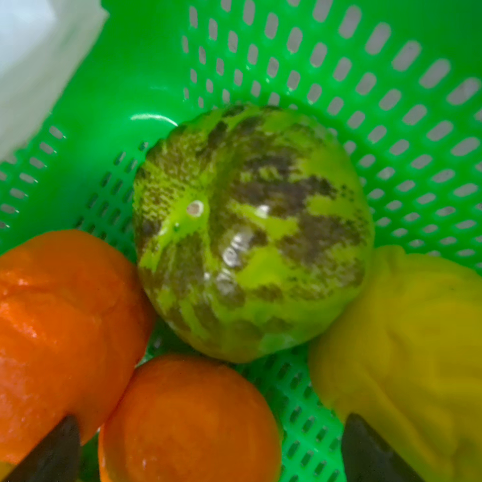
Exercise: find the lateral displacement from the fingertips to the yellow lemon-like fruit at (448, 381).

Right by 6.1 centimeters

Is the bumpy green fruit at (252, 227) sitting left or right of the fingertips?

Right

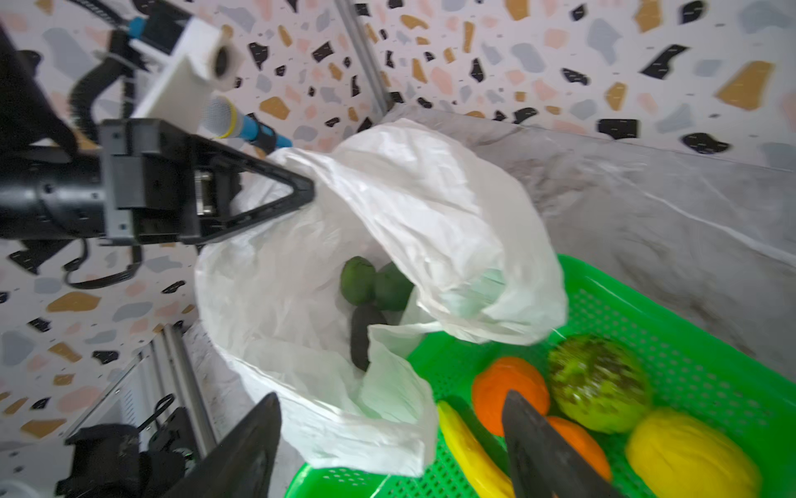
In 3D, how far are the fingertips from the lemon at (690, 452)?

25.3 centimeters

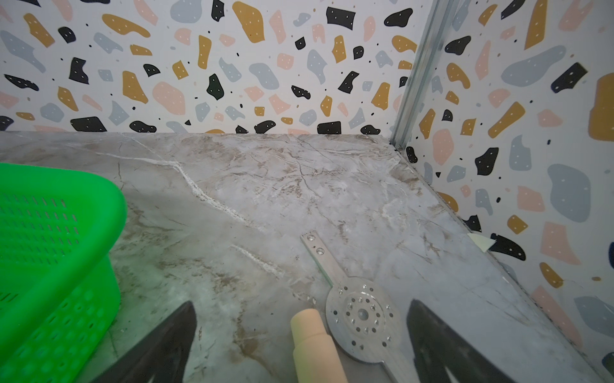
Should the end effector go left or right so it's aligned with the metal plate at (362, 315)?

Right

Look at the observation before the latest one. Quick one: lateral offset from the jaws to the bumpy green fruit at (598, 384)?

Right by 17.4 centimeters

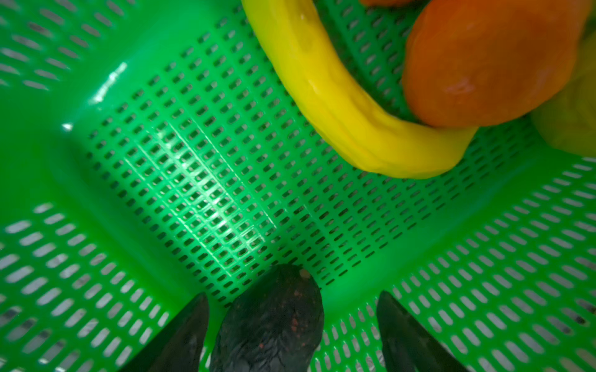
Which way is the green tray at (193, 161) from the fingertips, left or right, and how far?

Left by 6.0 centimeters

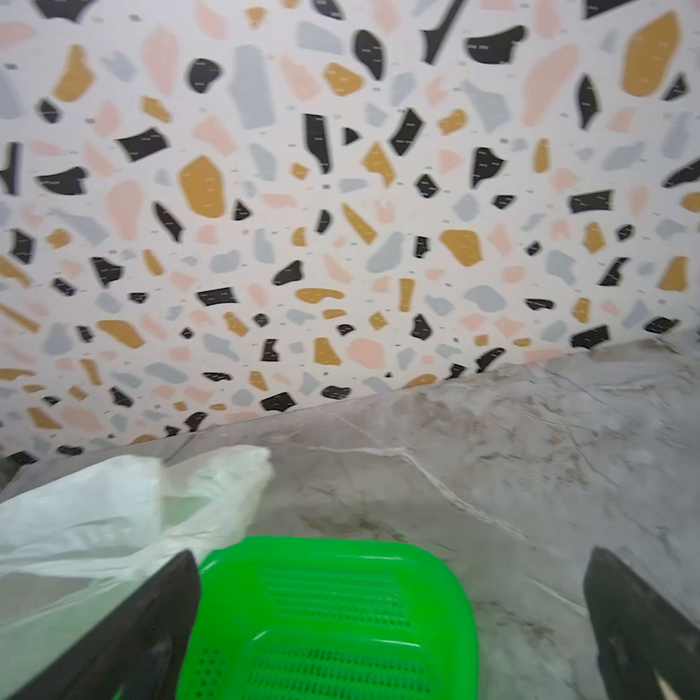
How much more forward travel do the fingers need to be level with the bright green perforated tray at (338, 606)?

15.4 centimeters

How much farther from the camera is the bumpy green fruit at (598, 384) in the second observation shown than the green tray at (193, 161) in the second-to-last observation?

10.3 centimeters

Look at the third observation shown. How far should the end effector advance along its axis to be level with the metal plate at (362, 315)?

6.3 centimeters

